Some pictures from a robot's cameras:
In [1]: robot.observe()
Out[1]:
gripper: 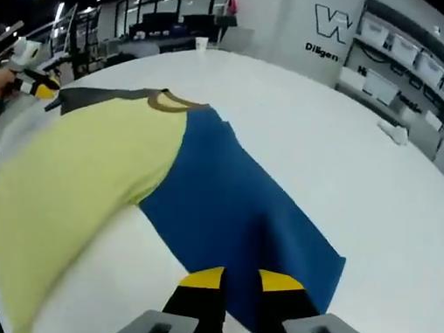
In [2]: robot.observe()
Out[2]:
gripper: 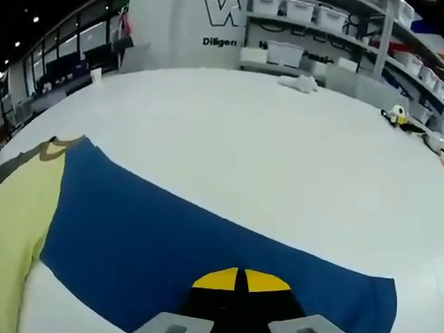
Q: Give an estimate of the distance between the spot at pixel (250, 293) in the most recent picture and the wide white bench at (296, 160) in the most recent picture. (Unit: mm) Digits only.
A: 194
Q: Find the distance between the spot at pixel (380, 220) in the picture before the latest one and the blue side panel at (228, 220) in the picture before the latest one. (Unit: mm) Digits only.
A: 219
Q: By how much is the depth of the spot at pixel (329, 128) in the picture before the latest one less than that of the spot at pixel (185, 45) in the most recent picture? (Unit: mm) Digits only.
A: 1788
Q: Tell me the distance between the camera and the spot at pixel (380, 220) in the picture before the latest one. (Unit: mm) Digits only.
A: 182
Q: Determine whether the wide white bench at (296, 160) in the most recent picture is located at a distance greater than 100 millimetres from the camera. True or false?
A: True.
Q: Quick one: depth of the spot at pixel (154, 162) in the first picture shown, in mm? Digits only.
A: 208
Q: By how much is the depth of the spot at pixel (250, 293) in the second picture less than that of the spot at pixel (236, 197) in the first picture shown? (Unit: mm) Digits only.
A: 111
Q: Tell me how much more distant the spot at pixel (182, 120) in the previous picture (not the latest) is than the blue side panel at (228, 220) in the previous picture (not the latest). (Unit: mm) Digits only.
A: 117
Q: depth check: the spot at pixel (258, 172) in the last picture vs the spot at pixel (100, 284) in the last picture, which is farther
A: spot at pixel (258, 172) in the last picture
